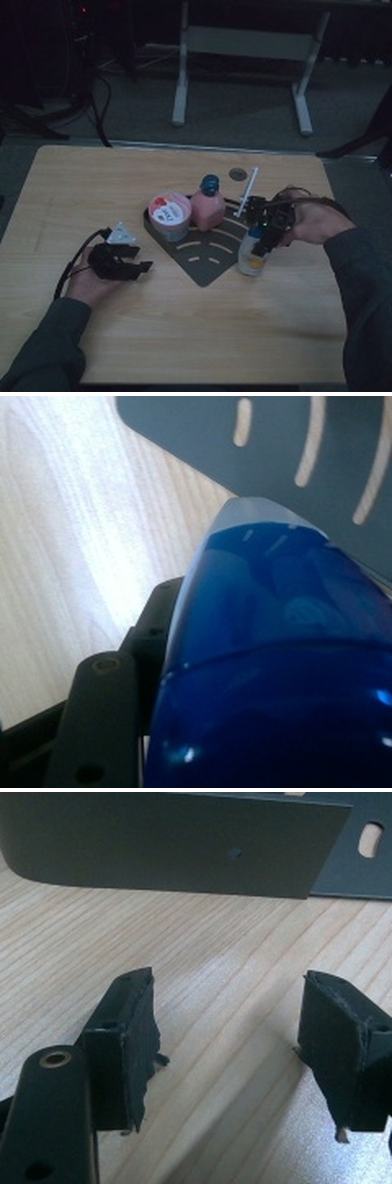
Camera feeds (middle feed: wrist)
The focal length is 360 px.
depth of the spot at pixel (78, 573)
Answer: 218mm.
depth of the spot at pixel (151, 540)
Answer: 211mm.
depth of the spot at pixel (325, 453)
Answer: 194mm.
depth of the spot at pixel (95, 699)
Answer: 72mm.
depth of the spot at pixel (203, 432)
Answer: 195mm.
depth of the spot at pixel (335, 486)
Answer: 197mm.
